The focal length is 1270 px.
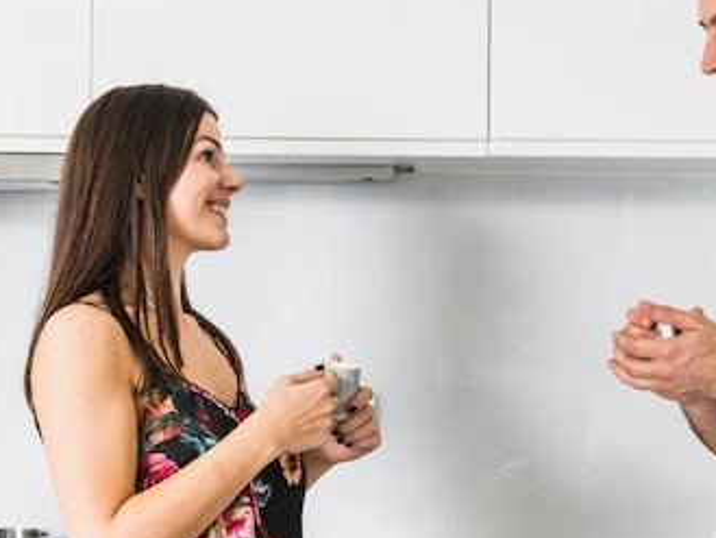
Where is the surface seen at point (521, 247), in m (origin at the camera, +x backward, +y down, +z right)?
(-2.33, -0.04, 0.30)

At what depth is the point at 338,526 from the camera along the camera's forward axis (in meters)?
2.32

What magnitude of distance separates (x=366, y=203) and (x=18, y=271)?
0.66 m

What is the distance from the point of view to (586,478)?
232 cm

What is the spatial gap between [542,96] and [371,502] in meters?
0.82

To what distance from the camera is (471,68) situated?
198 centimetres

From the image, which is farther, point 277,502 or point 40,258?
point 40,258

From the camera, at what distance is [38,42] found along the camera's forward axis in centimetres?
202

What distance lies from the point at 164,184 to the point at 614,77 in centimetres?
80

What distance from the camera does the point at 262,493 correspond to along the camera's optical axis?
153 centimetres

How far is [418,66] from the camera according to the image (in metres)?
1.99

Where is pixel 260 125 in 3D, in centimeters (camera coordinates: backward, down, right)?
(-199, -22, -15)

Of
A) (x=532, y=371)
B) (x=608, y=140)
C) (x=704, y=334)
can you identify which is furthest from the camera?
(x=532, y=371)

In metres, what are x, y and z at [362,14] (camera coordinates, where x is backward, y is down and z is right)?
(-1.99, -0.40, 0.01)

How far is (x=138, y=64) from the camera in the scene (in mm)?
2007

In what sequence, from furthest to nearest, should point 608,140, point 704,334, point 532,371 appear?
1. point 532,371
2. point 608,140
3. point 704,334

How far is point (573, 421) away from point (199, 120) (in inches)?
42.0

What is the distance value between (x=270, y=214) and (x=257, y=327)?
0.69 feet

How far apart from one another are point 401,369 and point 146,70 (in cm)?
72

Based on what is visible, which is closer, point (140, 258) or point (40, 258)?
point (140, 258)

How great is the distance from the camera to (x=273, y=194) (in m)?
2.35

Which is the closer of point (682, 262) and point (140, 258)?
point (140, 258)

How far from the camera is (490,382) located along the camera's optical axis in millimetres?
2333
